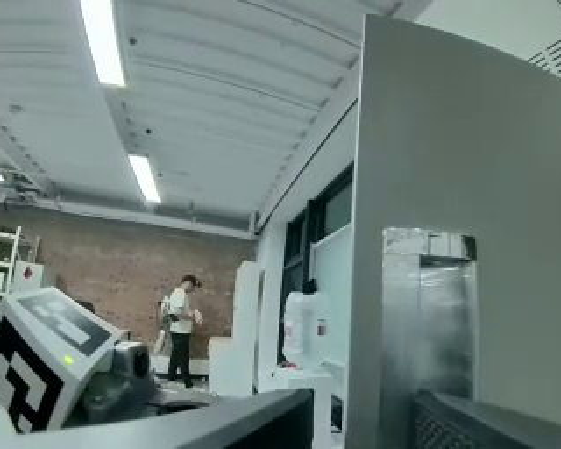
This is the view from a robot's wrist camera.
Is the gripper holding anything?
No, it doesn't appear to be holding anything.
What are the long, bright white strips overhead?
Ceiling lights
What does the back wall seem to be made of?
It seems to be made of brick.
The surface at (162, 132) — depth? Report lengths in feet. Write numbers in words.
Nine feet
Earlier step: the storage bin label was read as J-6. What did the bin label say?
J-6
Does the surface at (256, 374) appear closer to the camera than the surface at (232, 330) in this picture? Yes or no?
Yes
